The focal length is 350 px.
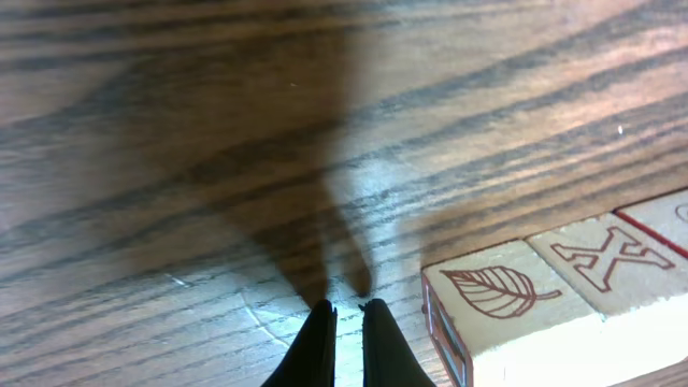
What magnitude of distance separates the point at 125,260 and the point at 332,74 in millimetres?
61

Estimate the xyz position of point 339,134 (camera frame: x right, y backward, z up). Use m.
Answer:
(-0.001, -0.073, 0.012)

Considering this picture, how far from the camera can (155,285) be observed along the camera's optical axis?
8.3 cm

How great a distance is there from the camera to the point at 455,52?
0.226 ft

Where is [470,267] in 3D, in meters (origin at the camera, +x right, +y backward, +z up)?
(0.033, -0.093, -0.019)

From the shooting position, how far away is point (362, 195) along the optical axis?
0.267 ft

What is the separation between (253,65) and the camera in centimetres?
6.3

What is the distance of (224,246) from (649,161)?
11.4cm

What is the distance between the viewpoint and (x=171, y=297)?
3.36 inches

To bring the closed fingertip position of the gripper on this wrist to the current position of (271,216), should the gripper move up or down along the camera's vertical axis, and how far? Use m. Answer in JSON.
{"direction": "up", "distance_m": 0.029}

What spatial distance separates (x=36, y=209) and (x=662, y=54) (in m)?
0.138

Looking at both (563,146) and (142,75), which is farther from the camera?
(563,146)

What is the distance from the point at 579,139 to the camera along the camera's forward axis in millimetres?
86

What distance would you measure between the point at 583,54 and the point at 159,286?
0.109 meters

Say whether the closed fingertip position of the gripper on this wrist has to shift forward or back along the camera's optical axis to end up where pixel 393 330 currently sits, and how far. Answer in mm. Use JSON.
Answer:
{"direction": "back", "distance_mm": 21}

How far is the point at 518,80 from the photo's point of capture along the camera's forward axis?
75mm

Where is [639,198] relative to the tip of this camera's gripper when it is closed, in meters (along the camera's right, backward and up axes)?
(0.087, -0.006, 0.033)

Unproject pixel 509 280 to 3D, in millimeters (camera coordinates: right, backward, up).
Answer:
(41, -87, -21)

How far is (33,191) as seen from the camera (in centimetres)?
6.6

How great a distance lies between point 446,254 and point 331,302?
3.5 cm

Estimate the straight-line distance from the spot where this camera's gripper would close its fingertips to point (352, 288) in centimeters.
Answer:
0.8

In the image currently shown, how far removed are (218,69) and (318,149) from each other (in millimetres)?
24

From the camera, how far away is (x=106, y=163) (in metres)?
0.066

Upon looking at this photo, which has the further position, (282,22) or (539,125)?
(539,125)

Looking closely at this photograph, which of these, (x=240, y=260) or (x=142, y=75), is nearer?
(x=142, y=75)
